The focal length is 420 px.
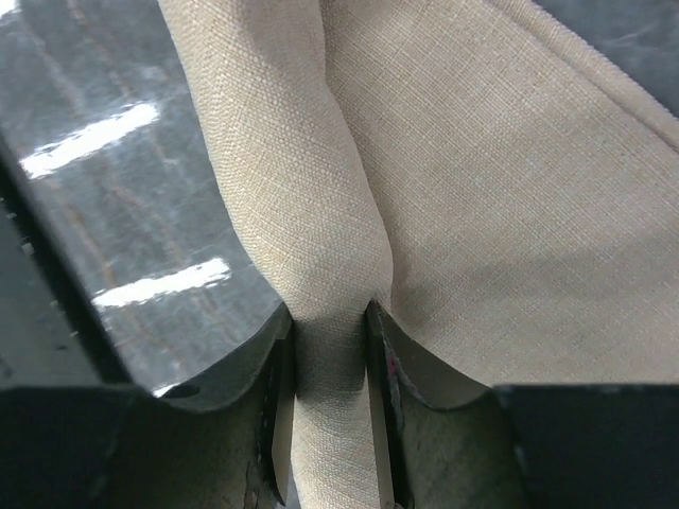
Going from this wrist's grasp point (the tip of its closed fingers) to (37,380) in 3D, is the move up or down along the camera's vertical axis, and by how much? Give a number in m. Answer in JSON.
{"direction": "down", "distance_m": 0.050}

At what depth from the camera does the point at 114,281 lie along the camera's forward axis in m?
0.192

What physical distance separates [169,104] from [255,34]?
5.8 centimetres

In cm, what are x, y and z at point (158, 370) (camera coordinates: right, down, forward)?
(-8.9, 5.7, 20.5)

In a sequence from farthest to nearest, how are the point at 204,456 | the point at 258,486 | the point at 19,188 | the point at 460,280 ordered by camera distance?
the point at 19,188
the point at 460,280
the point at 258,486
the point at 204,456

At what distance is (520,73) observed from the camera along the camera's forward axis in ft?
0.377

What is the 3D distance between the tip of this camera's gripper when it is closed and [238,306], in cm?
4.8

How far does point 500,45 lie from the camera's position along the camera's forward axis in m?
0.114

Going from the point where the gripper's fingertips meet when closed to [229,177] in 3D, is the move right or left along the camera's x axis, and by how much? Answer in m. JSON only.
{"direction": "left", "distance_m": 0.030}

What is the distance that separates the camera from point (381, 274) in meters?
0.130

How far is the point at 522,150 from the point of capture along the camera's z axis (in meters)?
0.121

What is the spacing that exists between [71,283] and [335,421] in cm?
15.3

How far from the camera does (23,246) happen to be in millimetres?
202

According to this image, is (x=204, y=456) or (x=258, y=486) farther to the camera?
(x=258, y=486)

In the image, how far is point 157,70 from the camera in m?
0.148

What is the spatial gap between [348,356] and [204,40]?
100 millimetres

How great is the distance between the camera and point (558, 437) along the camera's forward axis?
0.032m

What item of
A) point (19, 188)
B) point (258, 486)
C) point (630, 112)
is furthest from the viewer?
point (19, 188)

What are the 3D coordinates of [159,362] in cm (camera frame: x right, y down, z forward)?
(-8.7, 5.2, 20.3)

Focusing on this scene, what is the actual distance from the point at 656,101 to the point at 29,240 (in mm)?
253

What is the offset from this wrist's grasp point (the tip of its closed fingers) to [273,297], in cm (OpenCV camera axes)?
(-2.4, -0.4, 2.0)

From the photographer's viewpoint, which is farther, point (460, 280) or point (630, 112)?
point (460, 280)

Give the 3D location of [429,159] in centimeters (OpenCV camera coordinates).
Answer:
(2.8, -3.0, 12.9)

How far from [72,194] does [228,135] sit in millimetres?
106

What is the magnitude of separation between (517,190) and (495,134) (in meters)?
0.018

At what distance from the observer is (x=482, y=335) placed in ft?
0.476
